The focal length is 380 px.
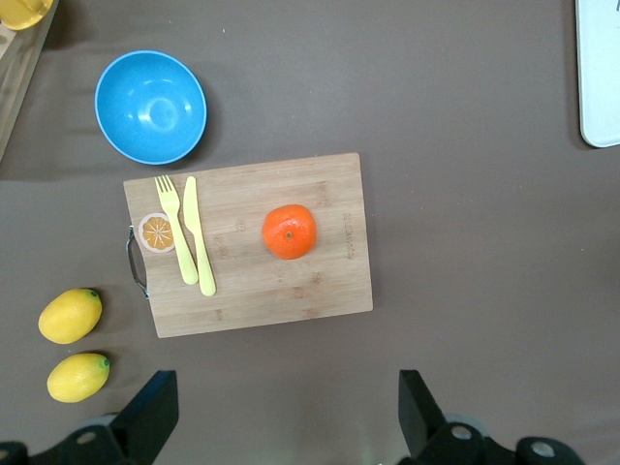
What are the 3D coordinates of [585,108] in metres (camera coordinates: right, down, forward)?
(0.395, -0.186, 0.539)

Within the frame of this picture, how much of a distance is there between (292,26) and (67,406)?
662 millimetres

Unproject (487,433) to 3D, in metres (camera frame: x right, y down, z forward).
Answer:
(0.299, 0.337, 0.637)

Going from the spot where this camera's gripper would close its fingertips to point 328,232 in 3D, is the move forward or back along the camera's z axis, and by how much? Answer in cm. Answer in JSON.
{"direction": "forward", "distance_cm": 37.8}

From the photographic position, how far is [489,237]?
1.876 ft

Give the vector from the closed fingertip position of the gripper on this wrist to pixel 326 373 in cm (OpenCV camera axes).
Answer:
(3.2, 15.7, 43.5)

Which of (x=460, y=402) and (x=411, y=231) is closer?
(x=411, y=231)

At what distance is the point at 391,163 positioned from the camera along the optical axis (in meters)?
0.542

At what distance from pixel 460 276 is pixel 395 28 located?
372 mm

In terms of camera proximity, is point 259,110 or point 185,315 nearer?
point 259,110

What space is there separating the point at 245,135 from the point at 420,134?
9.79 inches

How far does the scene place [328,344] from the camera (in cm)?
59.0

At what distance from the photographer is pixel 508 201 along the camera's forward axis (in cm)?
56.2

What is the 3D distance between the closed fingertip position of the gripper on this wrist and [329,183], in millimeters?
391

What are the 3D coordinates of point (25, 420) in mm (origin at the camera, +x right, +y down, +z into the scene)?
(-452, 290, 587)

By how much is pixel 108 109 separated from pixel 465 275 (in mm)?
552

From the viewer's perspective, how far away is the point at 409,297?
58.3 cm

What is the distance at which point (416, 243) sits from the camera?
56.7cm

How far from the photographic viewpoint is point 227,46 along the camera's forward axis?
0.500m

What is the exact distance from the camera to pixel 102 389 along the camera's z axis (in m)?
0.584

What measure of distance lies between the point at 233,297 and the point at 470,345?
1.261 ft

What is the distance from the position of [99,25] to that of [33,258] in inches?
13.22

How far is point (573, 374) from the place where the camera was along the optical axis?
0.626 metres

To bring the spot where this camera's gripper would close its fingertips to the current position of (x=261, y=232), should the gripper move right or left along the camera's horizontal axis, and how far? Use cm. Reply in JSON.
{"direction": "left", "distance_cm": 6.4}

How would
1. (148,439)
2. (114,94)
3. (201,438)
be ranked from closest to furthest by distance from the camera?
1. (148,439)
2. (114,94)
3. (201,438)

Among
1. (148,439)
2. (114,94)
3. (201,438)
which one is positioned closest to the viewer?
(148,439)
